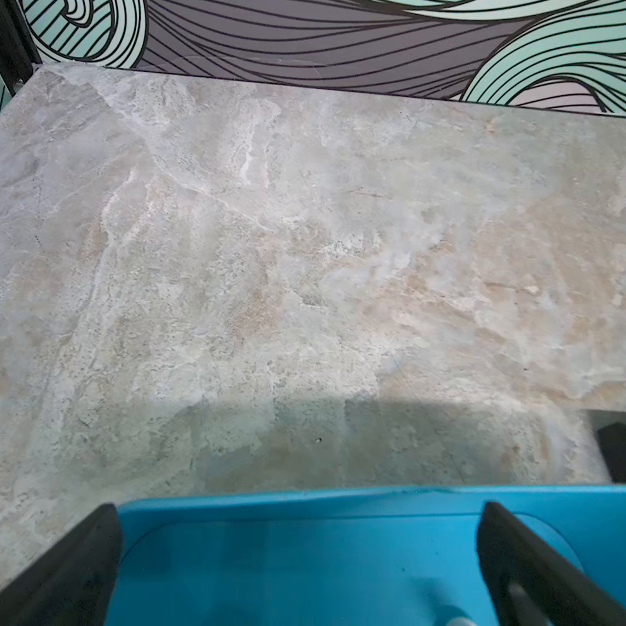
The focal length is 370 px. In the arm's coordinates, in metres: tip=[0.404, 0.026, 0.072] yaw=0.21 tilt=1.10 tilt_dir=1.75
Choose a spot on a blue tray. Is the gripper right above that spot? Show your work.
Blue tray: pixel (352, 556)
Going straight down, the gripper lands at: (288, 548)
Gap right in the picture ≈ 0.025 m
Gap up in the picture ≈ -0.002 m
Picture right, in the arm's axes = (cos(yaw), sin(yaw)) = (cos(0.21), sin(0.21)) = (0.978, 0.208)
Picture up, in the arm's axes = (-sin(yaw), cos(yaw)) = (-0.208, 0.978)
Move = gap right * picture right + gap up * picture up = 0.025 * (0.978, 0.208) + (-0.002) * (-0.208, 0.978) = (0.025, 0.003) m
New position = tip + move = (0.404, 0.026) + (0.025, 0.003) = (0.429, 0.029) m
Length of the move = sqrt(0.025^2 + 0.003^2) = 0.025 m
Lined up (within 0.02 m)? 0.025 >= 0.02, so no
